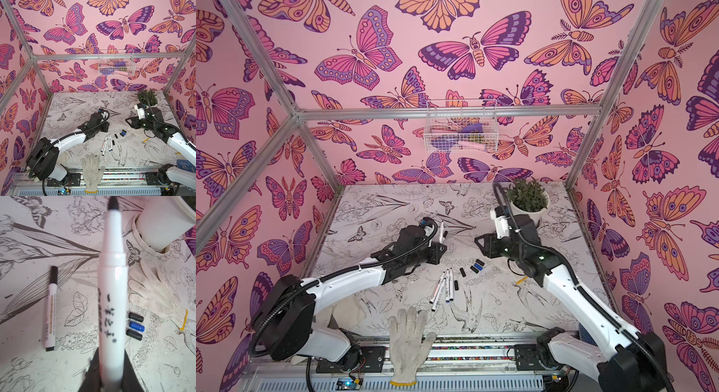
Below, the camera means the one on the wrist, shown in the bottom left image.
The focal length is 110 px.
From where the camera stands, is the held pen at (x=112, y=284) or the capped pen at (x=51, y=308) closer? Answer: held pen
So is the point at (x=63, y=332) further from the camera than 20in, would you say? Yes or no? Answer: No.
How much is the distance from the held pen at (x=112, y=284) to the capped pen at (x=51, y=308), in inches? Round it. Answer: 7
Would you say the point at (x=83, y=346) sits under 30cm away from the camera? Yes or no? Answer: Yes.
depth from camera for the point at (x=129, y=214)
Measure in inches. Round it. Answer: 15
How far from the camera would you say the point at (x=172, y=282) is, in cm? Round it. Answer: 34
